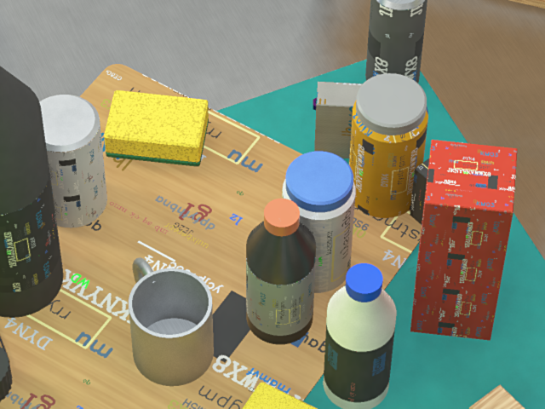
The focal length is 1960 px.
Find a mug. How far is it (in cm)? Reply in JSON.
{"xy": [170, 314], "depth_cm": 175.3}
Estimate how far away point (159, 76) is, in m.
3.112
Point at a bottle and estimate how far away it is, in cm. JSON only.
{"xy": [280, 275], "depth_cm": 166.1}
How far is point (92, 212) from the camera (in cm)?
181.0
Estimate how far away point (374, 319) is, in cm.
161.1
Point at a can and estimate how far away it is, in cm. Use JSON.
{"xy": [74, 159], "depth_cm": 173.8}
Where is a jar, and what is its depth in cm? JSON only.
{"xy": [324, 211], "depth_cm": 167.9}
